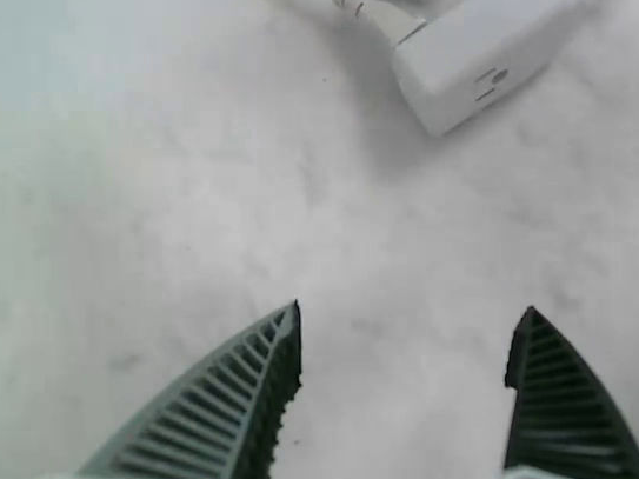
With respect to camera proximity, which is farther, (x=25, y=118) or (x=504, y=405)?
(x=25, y=118)

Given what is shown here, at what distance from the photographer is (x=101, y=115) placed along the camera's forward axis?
0.235 meters

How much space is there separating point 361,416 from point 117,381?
0.322 feet

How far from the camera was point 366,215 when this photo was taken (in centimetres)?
19.4

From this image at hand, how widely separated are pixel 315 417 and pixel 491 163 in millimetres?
108

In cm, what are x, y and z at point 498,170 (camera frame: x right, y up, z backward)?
(6.2, 2.4, -18.4)

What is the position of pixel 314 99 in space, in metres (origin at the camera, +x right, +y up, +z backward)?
(-0.002, 0.055, -0.206)

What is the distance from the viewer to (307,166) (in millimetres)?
204

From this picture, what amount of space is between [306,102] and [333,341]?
9.2cm

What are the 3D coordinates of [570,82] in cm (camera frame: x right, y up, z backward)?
(8.7, 5.5, -18.3)

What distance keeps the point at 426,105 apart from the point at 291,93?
0.058 meters

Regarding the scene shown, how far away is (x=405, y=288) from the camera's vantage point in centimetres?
18.6

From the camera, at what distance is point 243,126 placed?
8.45 inches

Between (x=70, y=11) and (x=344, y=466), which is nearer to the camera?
(x=344, y=466)

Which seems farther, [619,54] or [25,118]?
[25,118]

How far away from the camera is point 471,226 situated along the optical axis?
183 mm

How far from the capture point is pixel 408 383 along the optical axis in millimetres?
180

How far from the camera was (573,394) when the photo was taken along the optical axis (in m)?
0.098

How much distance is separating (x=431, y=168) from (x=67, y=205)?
0.155 m

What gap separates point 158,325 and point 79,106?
10.7 centimetres

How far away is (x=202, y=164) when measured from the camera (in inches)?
8.55
